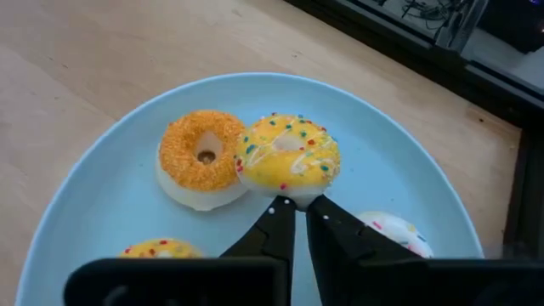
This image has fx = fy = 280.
From the camera's point of view, is the point at x=83, y=209 or the point at x=41, y=16 farther away?
A: the point at x=83, y=209
B: the point at x=41, y=16
B
what is distance between the point at x=41, y=16 and the point at x=381, y=150
A: 232 millimeters
B: 146 millimeters
A
Estimate the distance between the camera and the point at x=381, y=150.
A: 109 millimeters
B: 152 millimeters
B
Depth to the point at x=24, y=252, please.
A: 206 millimeters
B: 66 millimeters
C: 117 millimeters
D: 363 millimeters
C
Can you tell how far the yellow sprinkled donut near x=288, y=155 is from the camera?
A: 100 millimeters
B: 142 millimeters
C: 70 millimeters
A
Depth to the point at x=110, y=217, please.
A: 183 millimeters
B: 277 millimeters
C: 121 millimeters
D: 418 millimeters
C
